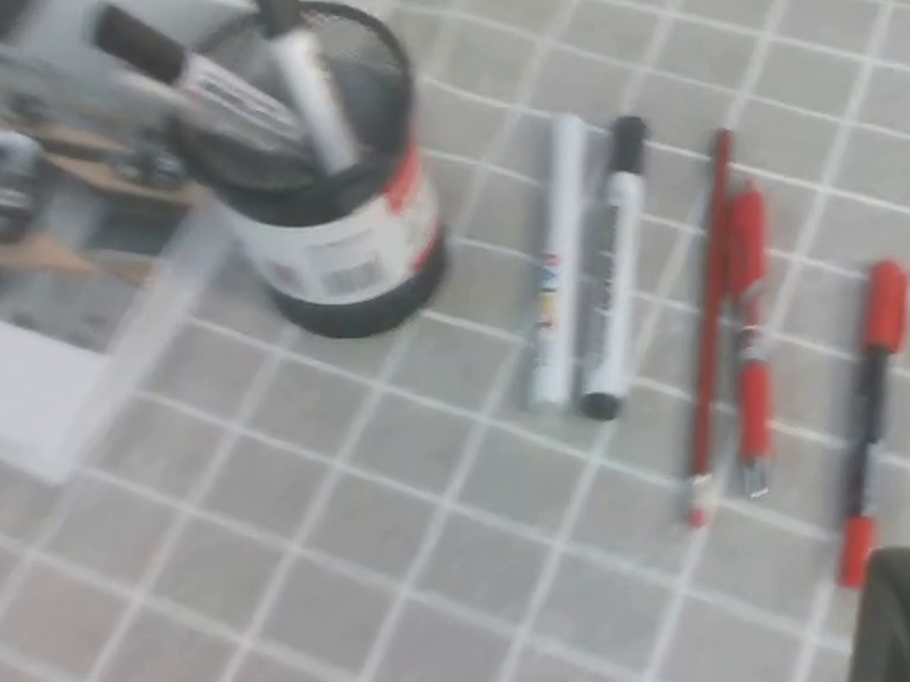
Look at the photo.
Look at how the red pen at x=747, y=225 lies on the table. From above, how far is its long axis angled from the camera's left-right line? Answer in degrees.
approximately 84 degrees

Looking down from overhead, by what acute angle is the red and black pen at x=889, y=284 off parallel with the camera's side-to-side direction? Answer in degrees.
approximately 75 degrees

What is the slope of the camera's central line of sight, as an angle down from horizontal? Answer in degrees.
approximately 59 degrees

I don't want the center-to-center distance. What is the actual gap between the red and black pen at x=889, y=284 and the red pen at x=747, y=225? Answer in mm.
approximately 28 mm

